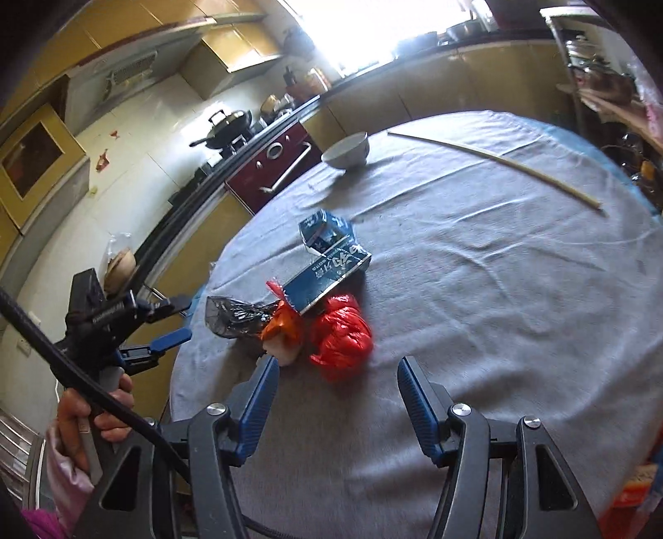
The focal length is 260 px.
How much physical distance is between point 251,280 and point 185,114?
1430mm

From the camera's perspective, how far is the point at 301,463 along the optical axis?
0.190 m

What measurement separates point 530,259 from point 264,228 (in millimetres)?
553

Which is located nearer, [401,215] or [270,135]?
[401,215]

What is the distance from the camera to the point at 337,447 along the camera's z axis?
0.606 ft

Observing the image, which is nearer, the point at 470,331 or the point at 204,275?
the point at 470,331

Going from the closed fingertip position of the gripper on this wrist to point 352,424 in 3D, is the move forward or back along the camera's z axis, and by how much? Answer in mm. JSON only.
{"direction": "forward", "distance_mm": 63}

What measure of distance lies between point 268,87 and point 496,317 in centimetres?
228.8

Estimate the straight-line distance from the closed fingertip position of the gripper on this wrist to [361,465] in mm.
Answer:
105

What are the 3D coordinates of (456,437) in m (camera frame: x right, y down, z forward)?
(0.039, 0.047, 0.067)

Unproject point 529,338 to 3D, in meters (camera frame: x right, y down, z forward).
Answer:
(0.147, 0.035, 0.150)

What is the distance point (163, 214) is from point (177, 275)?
0.686 m

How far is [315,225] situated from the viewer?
31.0 centimetres

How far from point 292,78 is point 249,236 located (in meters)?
1.709

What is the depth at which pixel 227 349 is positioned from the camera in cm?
36.3

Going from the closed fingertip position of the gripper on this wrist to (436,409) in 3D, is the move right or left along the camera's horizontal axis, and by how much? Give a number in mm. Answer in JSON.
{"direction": "right", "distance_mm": 34}

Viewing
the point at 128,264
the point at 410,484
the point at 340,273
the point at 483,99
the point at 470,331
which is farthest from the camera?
the point at 483,99

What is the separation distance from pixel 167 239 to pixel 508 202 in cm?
76.9

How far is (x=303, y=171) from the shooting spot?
103.2cm

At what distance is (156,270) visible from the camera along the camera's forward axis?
1.866 feet

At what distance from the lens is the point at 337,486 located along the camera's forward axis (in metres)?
0.161

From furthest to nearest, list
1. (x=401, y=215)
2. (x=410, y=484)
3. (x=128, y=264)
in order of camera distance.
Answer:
(x=128, y=264), (x=401, y=215), (x=410, y=484)

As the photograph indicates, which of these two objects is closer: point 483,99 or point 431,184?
point 431,184

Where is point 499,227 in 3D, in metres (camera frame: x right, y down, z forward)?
(0.173, -0.069, 0.224)

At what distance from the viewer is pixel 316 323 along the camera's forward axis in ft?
0.739

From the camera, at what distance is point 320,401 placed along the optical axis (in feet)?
0.732

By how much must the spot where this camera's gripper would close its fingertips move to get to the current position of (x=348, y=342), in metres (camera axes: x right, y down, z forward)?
(0.009, 0.003, 0.071)
